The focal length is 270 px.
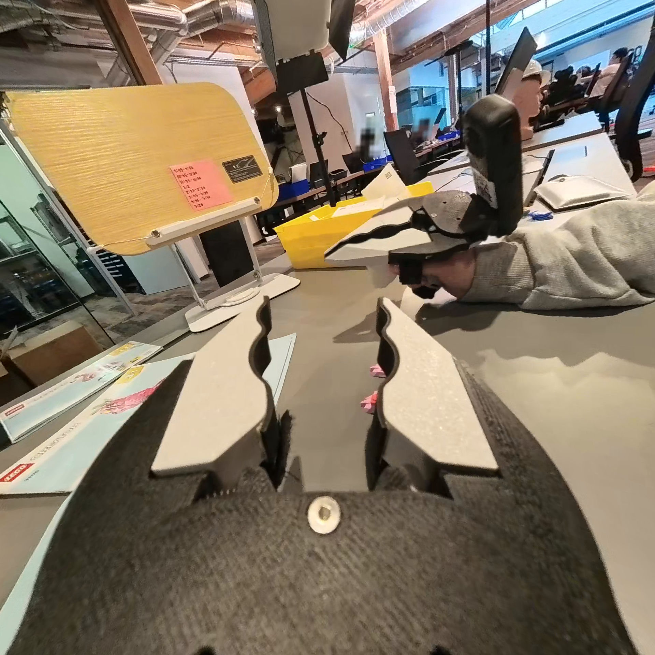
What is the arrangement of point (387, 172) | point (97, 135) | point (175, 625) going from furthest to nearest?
point (387, 172) > point (97, 135) > point (175, 625)

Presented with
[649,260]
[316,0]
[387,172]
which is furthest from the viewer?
[316,0]

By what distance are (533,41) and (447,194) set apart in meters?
1.025

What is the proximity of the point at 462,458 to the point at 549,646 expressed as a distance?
2.9 centimetres

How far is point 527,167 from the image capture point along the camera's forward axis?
987 mm

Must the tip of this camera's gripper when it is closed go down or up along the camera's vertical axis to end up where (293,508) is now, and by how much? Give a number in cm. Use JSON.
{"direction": "down", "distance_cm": 4.9}

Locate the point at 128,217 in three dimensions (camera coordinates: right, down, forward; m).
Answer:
(-0.306, -0.169, 0.422)

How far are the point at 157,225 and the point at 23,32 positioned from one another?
4188mm

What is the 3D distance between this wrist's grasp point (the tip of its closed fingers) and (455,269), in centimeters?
19.9

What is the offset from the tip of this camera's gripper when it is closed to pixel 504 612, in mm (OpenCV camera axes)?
(25, 56, -112)

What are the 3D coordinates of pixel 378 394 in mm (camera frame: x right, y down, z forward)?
(15, 20, 82)

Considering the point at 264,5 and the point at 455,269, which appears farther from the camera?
the point at 264,5

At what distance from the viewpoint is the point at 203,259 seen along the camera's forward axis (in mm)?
4121

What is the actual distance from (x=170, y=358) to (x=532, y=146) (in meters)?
1.827

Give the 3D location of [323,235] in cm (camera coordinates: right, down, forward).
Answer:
(-0.8, -18.3, 54.6)

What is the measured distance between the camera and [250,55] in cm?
458.3

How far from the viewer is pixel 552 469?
0.062 m

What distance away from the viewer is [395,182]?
0.586m

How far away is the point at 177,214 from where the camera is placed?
461mm

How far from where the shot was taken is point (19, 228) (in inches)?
154.70

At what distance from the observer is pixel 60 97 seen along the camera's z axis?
386 millimetres

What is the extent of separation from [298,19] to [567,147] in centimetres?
116.4

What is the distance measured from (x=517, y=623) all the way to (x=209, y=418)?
0.226 feet

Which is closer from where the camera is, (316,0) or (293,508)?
(293,508)

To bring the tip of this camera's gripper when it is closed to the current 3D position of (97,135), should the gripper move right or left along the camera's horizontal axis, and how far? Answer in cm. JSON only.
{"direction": "left", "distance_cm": 34.1}

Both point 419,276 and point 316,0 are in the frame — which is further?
point 316,0

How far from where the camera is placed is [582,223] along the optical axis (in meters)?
0.257
